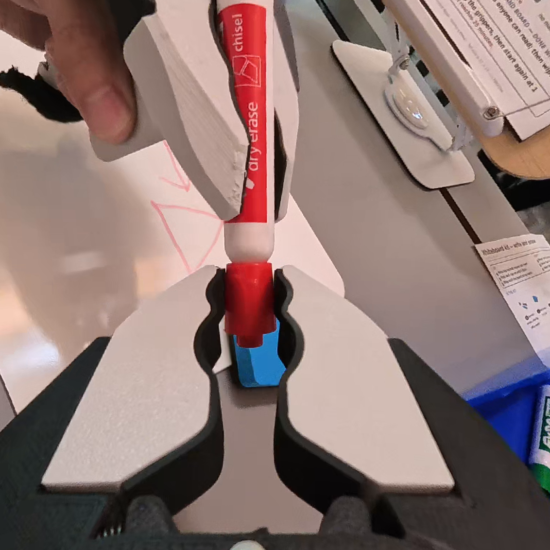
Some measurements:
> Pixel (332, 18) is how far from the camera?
I'd estimate 558 mm.
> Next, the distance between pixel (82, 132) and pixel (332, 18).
approx 455 mm
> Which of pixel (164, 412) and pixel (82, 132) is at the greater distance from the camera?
It's pixel (82, 132).
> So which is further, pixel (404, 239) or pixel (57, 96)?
Pixel (404, 239) sits farther back.
